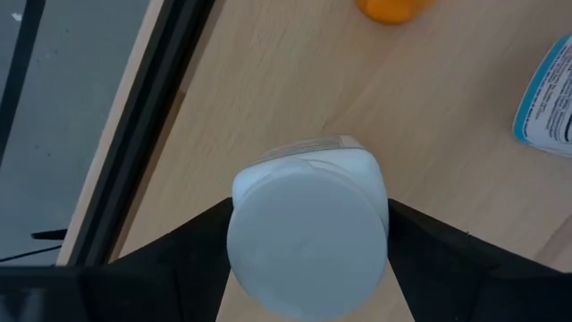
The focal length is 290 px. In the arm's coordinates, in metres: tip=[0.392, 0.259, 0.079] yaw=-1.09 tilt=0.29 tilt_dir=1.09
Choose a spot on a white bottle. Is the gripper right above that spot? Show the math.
White bottle: at (308, 228)
Going straight down, the gripper lands at: (314, 214)
Offset right in the image ≈ 0.001 m
Offset up in the image ≈ 0.007 m, after correcting for the viewing angle (in raw pixels, the point is below the landing spot)
Image right, in the arm's axes = (cos(yaw), sin(yaw)) = (cos(-1.09), sin(-1.09)) = (0.462, -0.887)
Image up, in the arm's axes = (-sin(yaw), cos(yaw)) = (0.887, 0.462)
Move = offset right * image right + offset up * image up = 0.001 * (0.462, -0.887) + 0.007 * (0.887, 0.462) = (0.007, 0.002) m
New position = tip + move = (0.392, 0.259) + (0.007, 0.002) = (0.399, 0.261) m
Distance to move = sqrt(0.007^2 + 0.002^2) = 0.007 m
Lined up (within 0.02 m)? 0.007 < 0.02, so yes
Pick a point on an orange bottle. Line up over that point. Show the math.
Orange bottle: at (394, 13)
Going straight down, the gripper lands at: (314, 214)
Offset right in the image ≈ 0.031 m
Offset up in the image ≈ 0.082 m
Image right, in the arm's axes = (cos(yaw), sin(yaw)) = (cos(-1.09), sin(-1.09)) = (0.462, -0.887)
Image up, in the arm's axes = (-sin(yaw), cos(yaw)) = (0.887, 0.462)
Move = offset right * image right + offset up * image up = 0.031 * (0.462, -0.887) + 0.082 * (0.887, 0.462) = (0.087, 0.010) m
New position = tip + move = (0.392, 0.259) + (0.087, 0.010) = (0.479, 0.269) m
Distance to move = sqrt(0.087^2 + 0.010^2) = 0.088 m
Already lined up (within 0.02 m)? 0.088 >= 0.02, so no
